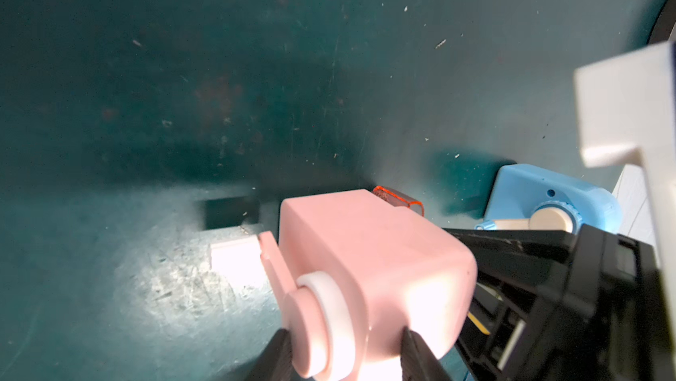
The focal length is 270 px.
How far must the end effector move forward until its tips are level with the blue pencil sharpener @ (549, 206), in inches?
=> 4.5
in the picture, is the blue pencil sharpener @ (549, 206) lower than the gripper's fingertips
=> no
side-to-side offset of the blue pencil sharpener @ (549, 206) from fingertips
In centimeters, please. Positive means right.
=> 15.2
